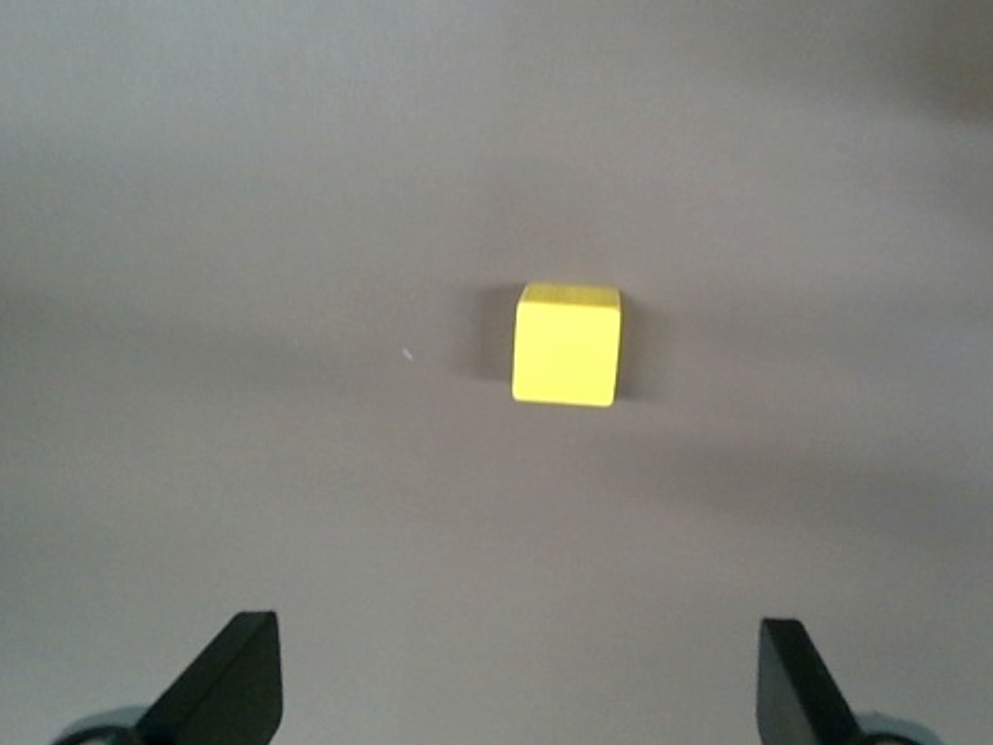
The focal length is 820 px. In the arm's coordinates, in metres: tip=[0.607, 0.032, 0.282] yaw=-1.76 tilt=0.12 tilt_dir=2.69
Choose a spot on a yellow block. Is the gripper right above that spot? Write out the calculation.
Yellow block: pixel (568, 326)
Spot straight below the gripper: (568, 354)
Gap right in the picture ≈ 0.000 m
Gap up in the picture ≈ 0.014 m
Picture right, in the arm's axes = (cos(yaw), sin(yaw)) = (cos(-1.76), sin(-1.76)) = (-0.188, -0.982)
Picture up, in the arm's axes = (-sin(yaw), cos(yaw)) = (0.982, -0.188)
Move = gap right × picture right + gap up × picture up = 0.000 × (-0.188, -0.982) + 0.014 × (0.982, -0.188) = (0.014, -0.003) m
Goal = tip + move = (0.607, 0.032) + (0.014, -0.003) = (0.621, 0.029) m
Distance to move = √(0.014² + (-0.003)²) = 0.014 m
Lined up (within 0.02 m)? 0.014 < 0.02, so yes
